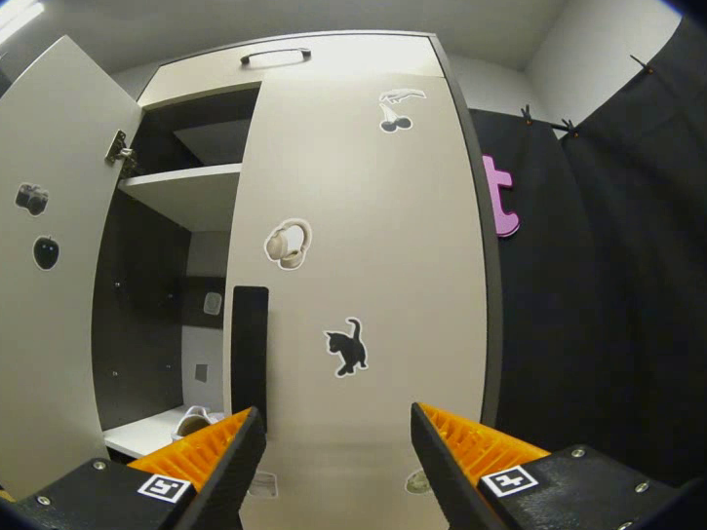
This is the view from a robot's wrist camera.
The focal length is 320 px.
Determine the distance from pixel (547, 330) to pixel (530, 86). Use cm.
Around 180.7 cm.
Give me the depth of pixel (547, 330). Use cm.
Roughly 69.9 cm from the viewpoint.
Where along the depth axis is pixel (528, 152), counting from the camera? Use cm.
Depth: 85.2 cm.
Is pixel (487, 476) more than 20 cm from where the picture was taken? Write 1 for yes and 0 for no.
0
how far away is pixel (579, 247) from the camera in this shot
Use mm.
The depth is 737 mm.
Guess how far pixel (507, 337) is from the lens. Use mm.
The depth is 716 mm.
